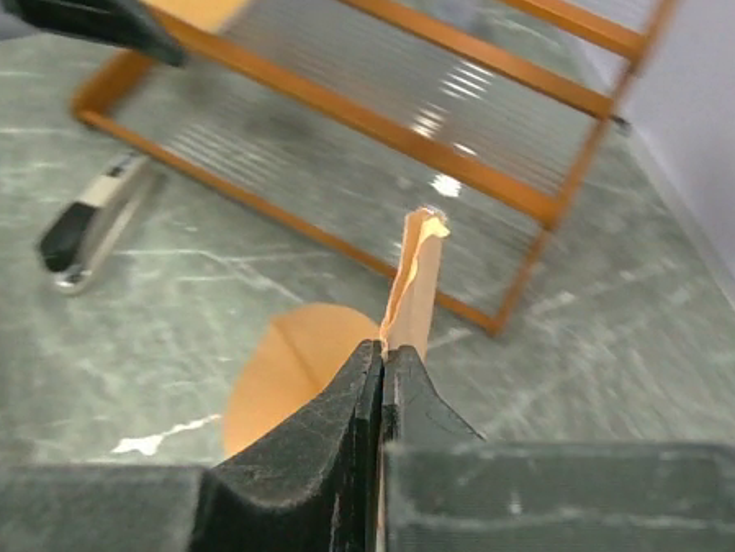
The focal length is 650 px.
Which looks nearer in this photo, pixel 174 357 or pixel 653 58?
pixel 174 357

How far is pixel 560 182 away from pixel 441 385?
20.9cm

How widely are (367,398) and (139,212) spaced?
1.969 feet

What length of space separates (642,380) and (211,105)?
536 millimetres

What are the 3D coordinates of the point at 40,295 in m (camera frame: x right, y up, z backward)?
(-0.300, -0.018, -0.611)

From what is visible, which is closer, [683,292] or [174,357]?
[174,357]

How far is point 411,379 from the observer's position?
11.6 cm

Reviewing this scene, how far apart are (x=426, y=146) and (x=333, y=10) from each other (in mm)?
191

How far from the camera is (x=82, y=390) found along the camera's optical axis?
0.57m

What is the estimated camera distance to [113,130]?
679mm

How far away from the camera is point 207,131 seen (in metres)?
0.71

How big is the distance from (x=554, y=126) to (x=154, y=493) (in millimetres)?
563

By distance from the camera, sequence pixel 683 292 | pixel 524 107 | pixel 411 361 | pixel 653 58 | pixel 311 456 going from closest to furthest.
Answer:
1. pixel 311 456
2. pixel 411 361
3. pixel 524 107
4. pixel 683 292
5. pixel 653 58

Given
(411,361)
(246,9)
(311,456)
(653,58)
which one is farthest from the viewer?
(653,58)

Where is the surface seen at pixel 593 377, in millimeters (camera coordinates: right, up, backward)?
(214, -96, -594)

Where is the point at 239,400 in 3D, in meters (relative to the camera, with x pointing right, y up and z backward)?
(-0.067, -0.065, -0.344)

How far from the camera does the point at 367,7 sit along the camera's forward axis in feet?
1.91

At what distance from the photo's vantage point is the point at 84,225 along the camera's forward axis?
0.59 meters

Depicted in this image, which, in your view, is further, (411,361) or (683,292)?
(683,292)

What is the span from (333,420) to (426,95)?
1.670 feet

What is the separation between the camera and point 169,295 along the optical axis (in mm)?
616

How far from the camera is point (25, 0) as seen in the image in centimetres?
31.5

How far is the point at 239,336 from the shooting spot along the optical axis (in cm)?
59.9
